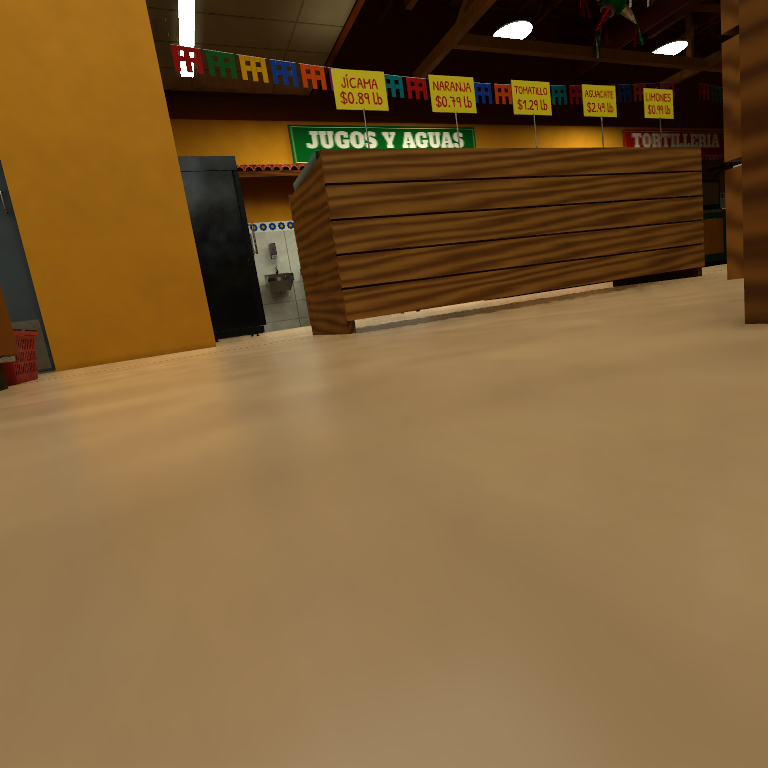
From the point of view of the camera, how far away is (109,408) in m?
0.707

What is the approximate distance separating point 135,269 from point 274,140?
17.382 feet

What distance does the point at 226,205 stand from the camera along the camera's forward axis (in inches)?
195.49

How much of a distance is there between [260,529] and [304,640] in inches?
3.25

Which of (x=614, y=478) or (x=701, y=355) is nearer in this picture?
(x=614, y=478)

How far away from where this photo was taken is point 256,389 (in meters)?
0.675

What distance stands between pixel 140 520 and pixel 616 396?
32.2 centimetres

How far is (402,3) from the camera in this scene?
7985 mm

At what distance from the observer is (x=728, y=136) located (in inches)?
22.82

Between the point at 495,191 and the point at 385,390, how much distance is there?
2.140 metres

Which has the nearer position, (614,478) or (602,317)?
(614,478)

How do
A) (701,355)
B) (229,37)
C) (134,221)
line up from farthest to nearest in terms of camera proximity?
(229,37) > (134,221) > (701,355)

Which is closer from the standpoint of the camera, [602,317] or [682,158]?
[602,317]

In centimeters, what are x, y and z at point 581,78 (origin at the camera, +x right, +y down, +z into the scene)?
(417.1, -645.1, 964.8)

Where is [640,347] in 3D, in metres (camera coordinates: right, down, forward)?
(0.304, -0.043, 0.542)

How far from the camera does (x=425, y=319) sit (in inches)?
100.24

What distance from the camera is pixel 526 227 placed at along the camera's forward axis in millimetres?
2417

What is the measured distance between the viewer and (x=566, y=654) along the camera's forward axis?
111mm

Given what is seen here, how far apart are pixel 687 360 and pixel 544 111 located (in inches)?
102.05

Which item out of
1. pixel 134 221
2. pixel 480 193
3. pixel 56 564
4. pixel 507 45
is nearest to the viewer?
pixel 56 564

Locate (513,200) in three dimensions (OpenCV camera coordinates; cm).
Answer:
(67.2, -95.2, 236.9)

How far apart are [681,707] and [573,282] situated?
108.48 inches

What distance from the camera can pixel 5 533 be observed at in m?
0.246
